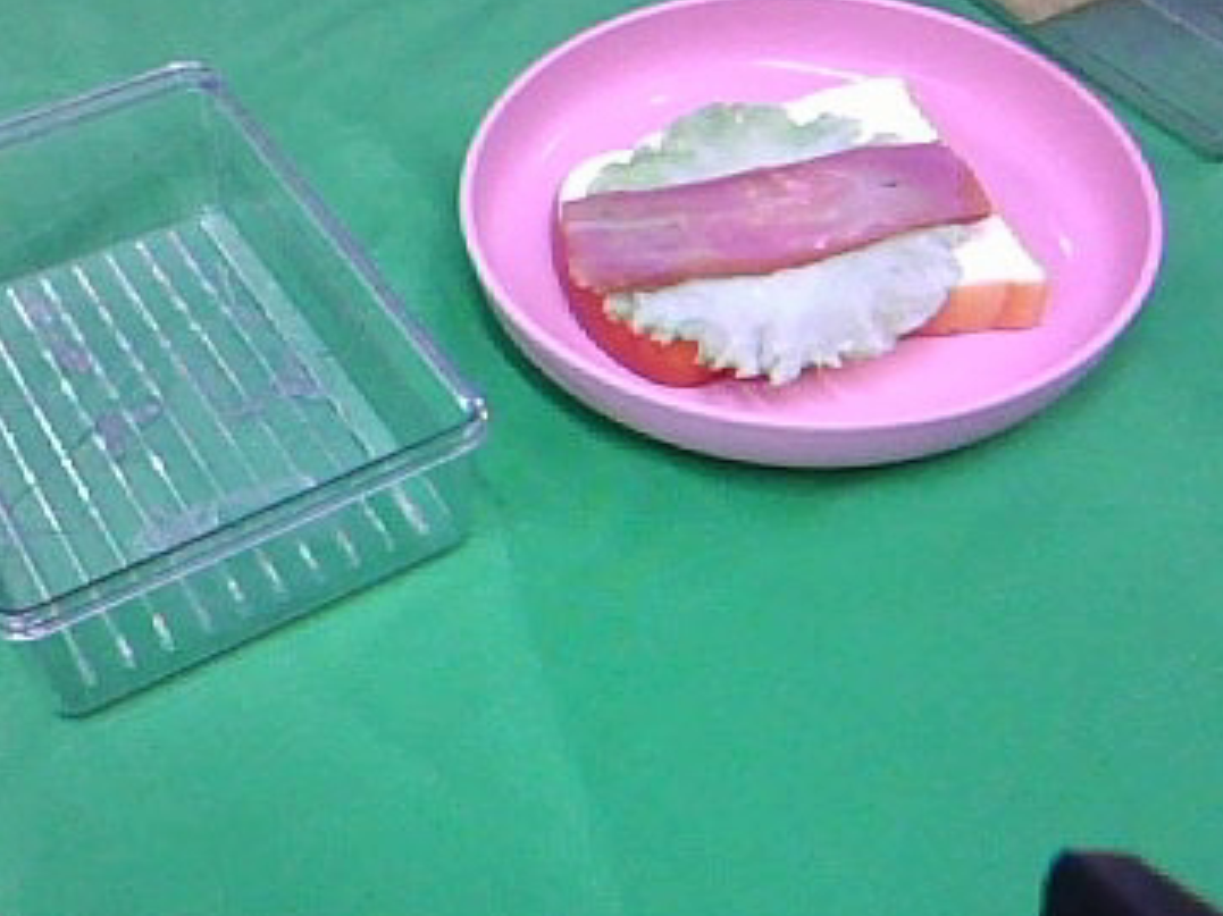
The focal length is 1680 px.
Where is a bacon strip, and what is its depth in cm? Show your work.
Pixel: (822, 206)
Edge pixels: (567, 252), (976, 180)
Apparent size = sqrt((976 - 567)^2 + (252 - 180)^2) = 415 px
True size: about 12.7 cm
Depth = focal length * true size / apparent size = 1680 * 12.7 / 415 = 51.4 cm
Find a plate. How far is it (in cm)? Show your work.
Pixel: (1064, 168)
Edge pixels: (465, 228), (1159, 228)
Apparent size = 1159 - 465 = 694 px
True size: about 20.6 cm
Depth = focal length * true size / apparent size = 1680 * 20.6 / 694 = 49.9 cm
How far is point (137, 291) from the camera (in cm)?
53.6
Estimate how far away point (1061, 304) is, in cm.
51.0
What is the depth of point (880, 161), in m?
0.517
